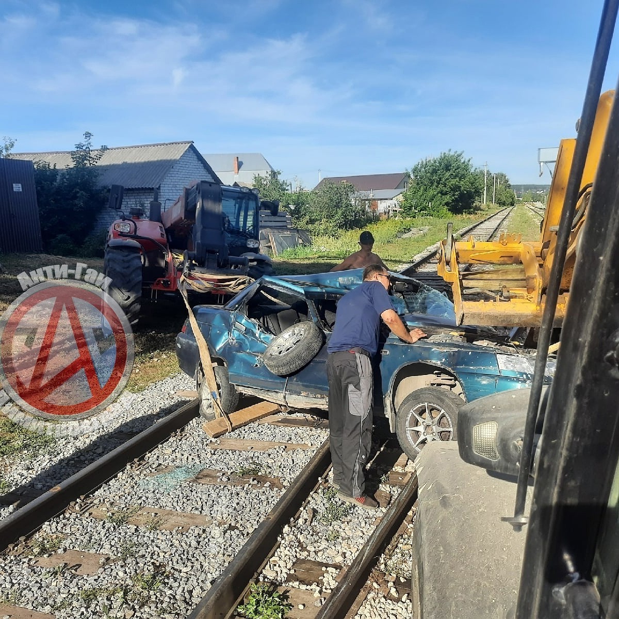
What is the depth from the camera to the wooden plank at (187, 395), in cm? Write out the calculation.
Opposite edges: (174, 394), (197, 395)
Physical span across the line of sight ~ 30.4 cm
Span in the image = sqrt((197 - 174)**2 + (395 - 394)**2) = 23 px
Focal length ~ 560 px
Distance from the camera = focal length * physical span / span in the image = 560 * 30.4 / 23 = 740.2 cm
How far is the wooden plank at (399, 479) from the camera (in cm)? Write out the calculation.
Opposite edges: (386, 475), (410, 477)
Physical span across the line of sight ~ 21.6 cm
Span in the image = sqrt((410 - 386)**2 + (477 - 475)**2) = 24 px
Distance from the camera = focal length * physical span / span in the image = 560 * 21.6 / 24 = 504.0 cm
